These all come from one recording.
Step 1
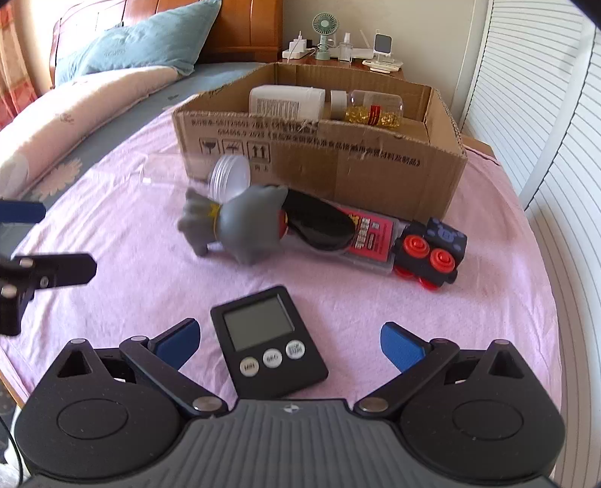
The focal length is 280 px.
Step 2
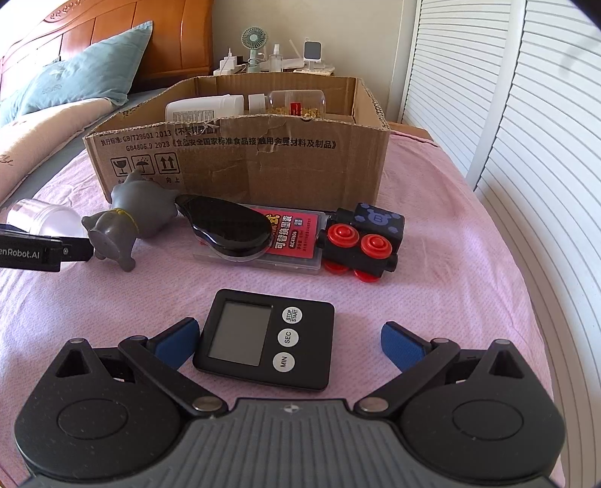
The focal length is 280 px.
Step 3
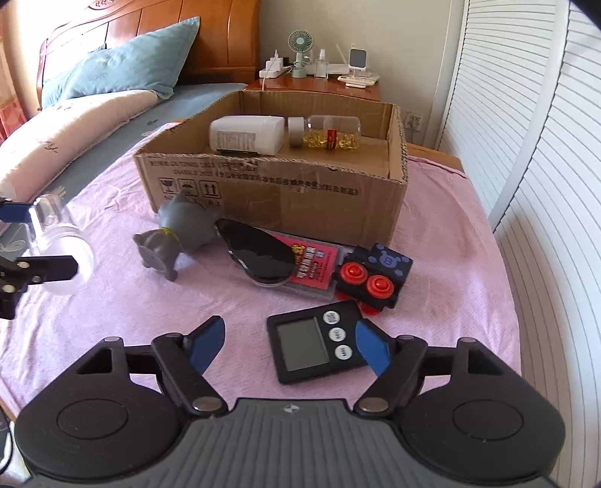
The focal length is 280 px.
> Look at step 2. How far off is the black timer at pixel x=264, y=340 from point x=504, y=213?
0.518 m.
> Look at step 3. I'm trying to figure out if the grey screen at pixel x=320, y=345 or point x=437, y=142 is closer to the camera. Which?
The grey screen at pixel x=320, y=345.
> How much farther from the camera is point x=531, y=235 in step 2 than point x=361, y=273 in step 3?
0.155 m.
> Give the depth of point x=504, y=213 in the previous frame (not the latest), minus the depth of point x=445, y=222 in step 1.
0.189 m.
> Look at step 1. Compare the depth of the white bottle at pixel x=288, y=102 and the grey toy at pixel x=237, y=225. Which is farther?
The white bottle.
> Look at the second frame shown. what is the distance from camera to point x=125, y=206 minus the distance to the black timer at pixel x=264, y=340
0.035 m.
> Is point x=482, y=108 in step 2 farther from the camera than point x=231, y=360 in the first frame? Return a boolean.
True
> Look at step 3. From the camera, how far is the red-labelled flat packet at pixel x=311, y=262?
0.230 m.
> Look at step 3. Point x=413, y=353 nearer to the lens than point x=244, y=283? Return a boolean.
True
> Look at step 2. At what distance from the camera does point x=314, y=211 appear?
0.217 m.
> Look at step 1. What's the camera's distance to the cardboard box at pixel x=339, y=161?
0.212 m.
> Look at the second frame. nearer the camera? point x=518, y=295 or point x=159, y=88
Point x=518, y=295.
